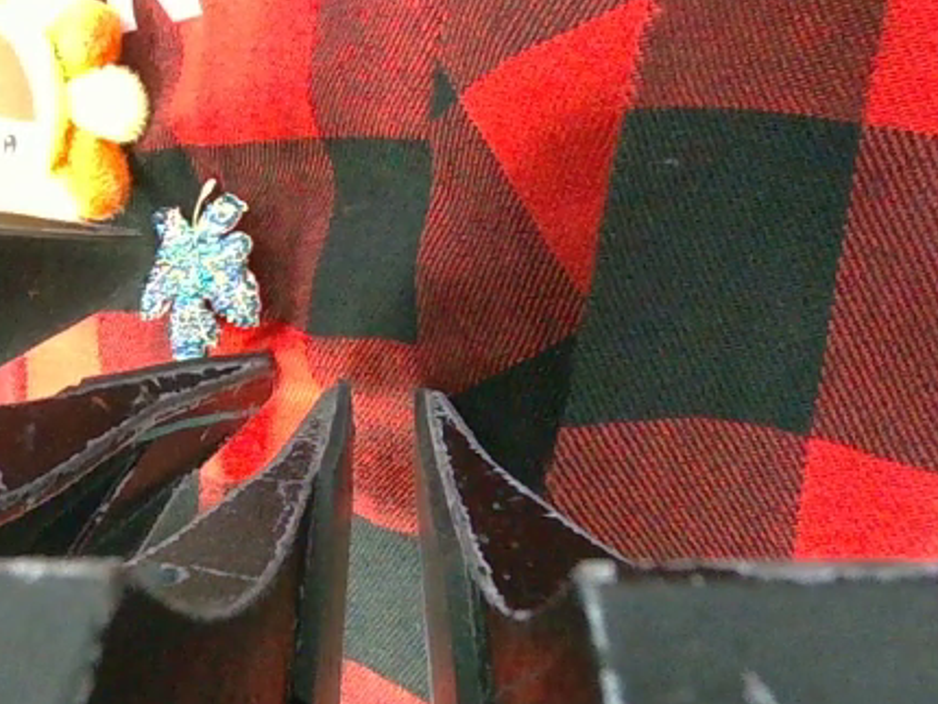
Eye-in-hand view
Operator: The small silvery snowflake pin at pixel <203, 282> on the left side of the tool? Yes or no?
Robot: Yes.
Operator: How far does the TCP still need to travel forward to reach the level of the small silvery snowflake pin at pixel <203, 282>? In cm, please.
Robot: 3.0
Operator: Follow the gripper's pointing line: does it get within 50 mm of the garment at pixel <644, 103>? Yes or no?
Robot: No.
